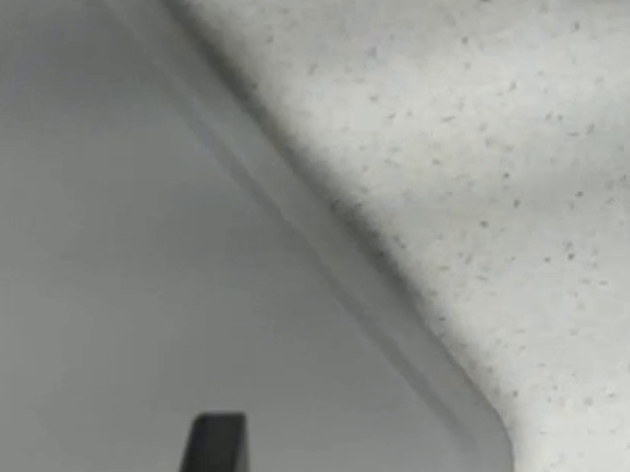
* **depth to point (615, 268):** 39.3 cm
* **distance from camera to point (342, 62):** 34.0 cm
* **3D distance between point (615, 451) and point (11, 390):** 23.3 cm
* **distance from point (615, 268) to point (62, 336):** 19.2 cm
* **point (620, 317) ↔ point (342, 62) distance:** 14.7 cm
